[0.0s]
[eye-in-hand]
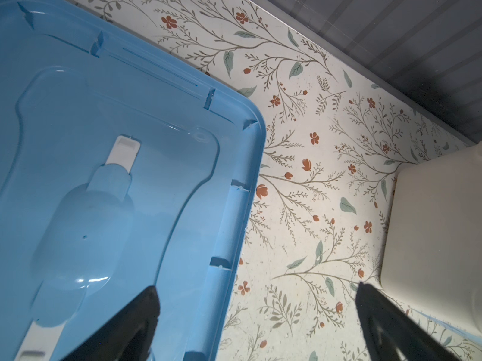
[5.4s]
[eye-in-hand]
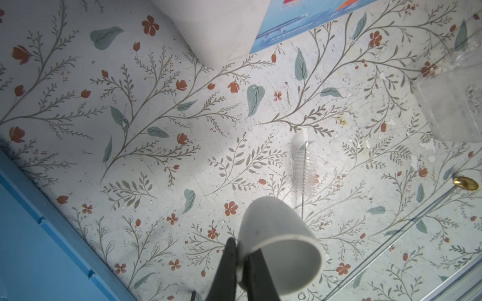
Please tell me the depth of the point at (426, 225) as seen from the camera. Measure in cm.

22.4 cm.

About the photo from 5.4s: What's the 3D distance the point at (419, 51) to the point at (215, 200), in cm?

28.6 cm.

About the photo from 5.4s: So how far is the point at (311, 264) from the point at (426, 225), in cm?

25.1 cm.

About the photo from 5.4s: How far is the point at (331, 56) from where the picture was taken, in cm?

18.8 cm.

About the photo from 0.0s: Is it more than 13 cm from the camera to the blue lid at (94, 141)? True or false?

True.

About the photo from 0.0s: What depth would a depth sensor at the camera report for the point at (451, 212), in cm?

21.2 cm.

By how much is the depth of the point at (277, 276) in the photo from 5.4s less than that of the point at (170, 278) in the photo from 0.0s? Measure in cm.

9.0 cm.

